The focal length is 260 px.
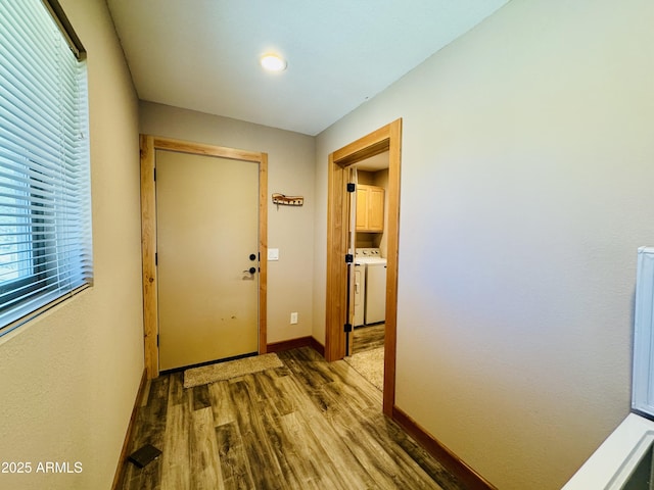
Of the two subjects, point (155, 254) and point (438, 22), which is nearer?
point (438, 22)

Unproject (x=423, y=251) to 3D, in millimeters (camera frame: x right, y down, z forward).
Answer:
(627, 43, 1708)

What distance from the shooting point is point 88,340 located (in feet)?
3.35

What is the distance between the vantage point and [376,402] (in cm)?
213

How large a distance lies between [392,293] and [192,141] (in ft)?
7.40

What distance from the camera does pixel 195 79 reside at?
1.95 m

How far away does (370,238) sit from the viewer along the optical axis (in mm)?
4523

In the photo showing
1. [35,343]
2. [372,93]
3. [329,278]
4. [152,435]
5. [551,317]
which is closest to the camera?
[35,343]

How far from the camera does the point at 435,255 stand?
163 centimetres

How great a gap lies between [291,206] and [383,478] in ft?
7.89

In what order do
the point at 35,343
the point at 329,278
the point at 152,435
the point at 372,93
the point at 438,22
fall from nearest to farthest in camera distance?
the point at 35,343
the point at 438,22
the point at 152,435
the point at 372,93
the point at 329,278

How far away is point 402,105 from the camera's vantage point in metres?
1.87

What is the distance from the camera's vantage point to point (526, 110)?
3.92ft

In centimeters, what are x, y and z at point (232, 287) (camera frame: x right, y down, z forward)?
(-98, 44, 272)

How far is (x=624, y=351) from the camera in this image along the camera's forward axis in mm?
939

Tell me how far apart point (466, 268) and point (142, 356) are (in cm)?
262

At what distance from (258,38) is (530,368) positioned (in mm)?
2227

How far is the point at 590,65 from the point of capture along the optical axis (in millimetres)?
1008

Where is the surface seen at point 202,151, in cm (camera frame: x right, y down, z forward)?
(-118, -89, 250)

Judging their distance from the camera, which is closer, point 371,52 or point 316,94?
point 371,52

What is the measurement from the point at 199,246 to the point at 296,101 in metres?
1.62

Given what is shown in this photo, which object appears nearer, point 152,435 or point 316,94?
point 152,435

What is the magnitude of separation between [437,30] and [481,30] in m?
0.22
